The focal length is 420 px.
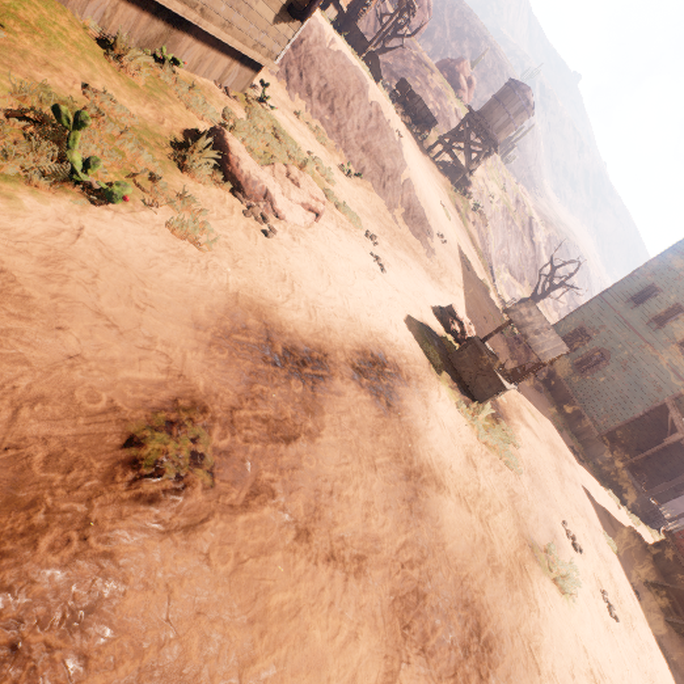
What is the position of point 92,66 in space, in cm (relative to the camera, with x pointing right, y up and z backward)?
(-309, 343, -580)

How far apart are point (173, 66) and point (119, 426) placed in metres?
7.93

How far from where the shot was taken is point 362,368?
6.37 m

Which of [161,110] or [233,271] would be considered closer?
[233,271]

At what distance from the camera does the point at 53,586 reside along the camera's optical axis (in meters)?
2.14

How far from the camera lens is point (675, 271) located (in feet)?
66.2

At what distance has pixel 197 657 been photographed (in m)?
2.35

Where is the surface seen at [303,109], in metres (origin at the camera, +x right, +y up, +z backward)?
(-1.24, 7.89, -15.16)

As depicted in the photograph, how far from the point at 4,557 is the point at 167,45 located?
27.9 ft

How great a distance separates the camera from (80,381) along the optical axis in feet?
9.78

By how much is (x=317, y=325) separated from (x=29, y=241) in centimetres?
341

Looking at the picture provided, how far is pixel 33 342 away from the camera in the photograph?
9.62 ft

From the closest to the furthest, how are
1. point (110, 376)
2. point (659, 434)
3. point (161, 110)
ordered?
point (110, 376), point (161, 110), point (659, 434)

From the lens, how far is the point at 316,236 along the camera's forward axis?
27.9 feet

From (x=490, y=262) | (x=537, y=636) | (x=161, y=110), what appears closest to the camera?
(x=537, y=636)

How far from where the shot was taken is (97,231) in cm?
404

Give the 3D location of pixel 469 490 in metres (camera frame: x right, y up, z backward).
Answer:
(2.07, -2.40, -6.44)

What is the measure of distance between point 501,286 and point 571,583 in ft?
117

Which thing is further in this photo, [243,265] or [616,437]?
[616,437]

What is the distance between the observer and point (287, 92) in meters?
15.1

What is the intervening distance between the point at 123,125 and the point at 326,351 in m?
3.73

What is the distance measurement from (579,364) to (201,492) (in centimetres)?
2258

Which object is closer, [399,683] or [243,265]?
[399,683]
